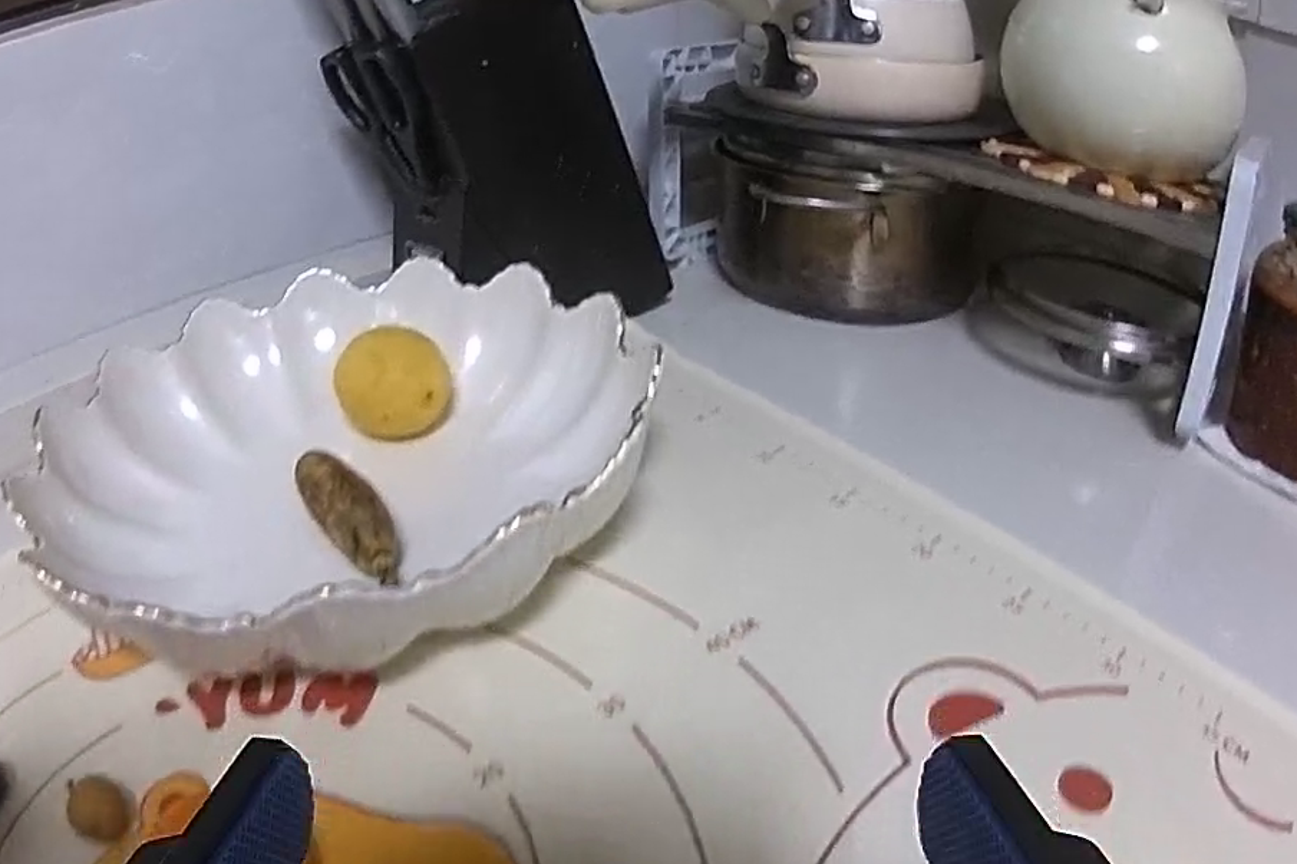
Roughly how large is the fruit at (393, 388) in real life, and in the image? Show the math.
Real size ≈ 5.6 cm
Endpoints: (393, 325), (393, 439)
Apparent size = 439 − 325 = 114 px
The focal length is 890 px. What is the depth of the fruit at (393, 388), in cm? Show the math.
Depth = focal length × real size / apparent size = 890 × 5.6 / 114 = 43.7 cm
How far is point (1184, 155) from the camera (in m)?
0.401
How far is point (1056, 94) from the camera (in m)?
0.426
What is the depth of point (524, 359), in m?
0.444
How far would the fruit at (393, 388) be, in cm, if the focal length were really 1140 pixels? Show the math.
Depth = focal length × real size / apparent size = 1140 × 5.6 / 114 = 56.0 cm
